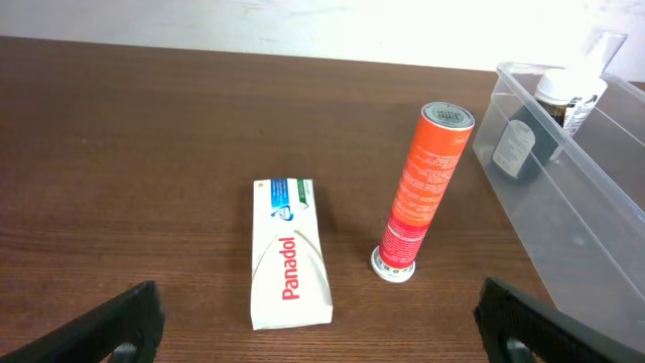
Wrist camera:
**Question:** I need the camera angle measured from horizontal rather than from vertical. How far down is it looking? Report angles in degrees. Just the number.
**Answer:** 42

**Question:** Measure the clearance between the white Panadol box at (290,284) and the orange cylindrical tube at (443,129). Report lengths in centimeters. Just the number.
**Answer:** 4.2

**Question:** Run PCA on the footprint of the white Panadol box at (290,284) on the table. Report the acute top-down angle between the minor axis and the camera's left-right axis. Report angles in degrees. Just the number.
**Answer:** 12

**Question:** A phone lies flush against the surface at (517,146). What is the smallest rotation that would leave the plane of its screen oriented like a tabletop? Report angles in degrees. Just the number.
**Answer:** 87

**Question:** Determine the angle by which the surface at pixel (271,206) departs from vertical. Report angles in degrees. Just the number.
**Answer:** 84

